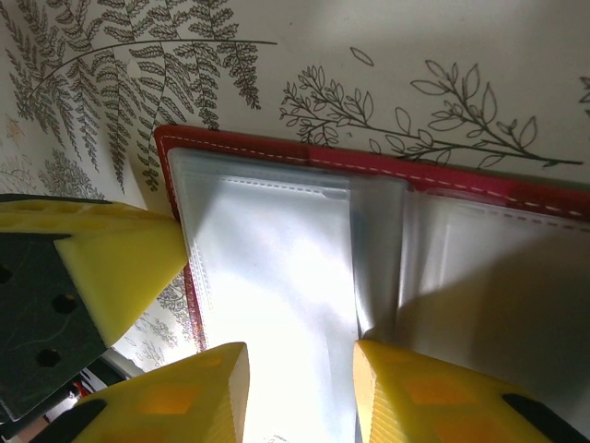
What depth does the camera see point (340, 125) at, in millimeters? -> 80mm, roughly.
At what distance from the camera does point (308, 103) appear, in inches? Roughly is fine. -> Its depth is about 3in.
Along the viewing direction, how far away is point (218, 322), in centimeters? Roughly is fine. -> Depth: 14cm.
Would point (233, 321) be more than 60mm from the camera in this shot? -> Yes.
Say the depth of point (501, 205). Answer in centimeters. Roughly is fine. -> The depth is 7cm.
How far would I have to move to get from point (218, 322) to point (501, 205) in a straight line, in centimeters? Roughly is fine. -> Close to 11cm.
